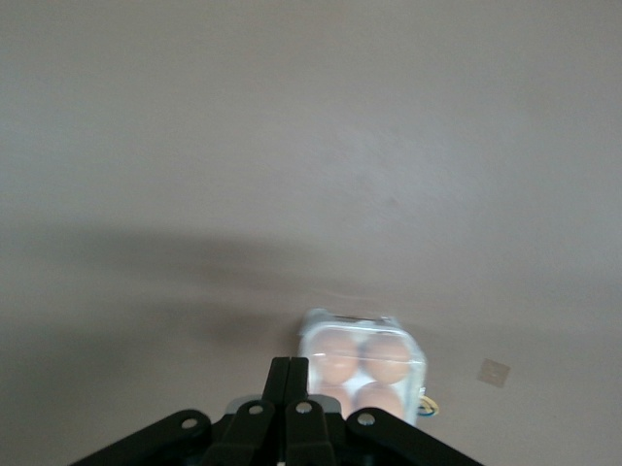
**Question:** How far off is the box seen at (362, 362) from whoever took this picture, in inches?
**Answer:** 12.4 inches

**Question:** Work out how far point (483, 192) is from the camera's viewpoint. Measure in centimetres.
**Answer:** 36.0 centimetres

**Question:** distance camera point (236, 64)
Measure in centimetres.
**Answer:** 33.2 centimetres

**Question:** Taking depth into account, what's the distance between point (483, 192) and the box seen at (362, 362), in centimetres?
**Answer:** 19.7 centimetres

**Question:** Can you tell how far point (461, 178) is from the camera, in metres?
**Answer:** 0.357 metres

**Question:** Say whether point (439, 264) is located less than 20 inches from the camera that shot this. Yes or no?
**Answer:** yes

